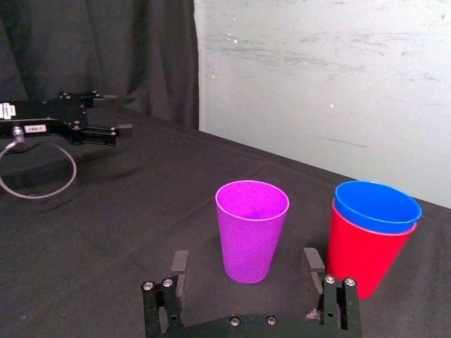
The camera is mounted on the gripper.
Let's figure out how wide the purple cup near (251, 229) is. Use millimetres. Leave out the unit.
54

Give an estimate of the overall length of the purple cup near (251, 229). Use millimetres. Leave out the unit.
95

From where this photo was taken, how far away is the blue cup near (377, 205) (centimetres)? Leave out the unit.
25.5

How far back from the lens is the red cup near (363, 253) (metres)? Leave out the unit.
0.217

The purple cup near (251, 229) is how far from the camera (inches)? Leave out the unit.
8.6

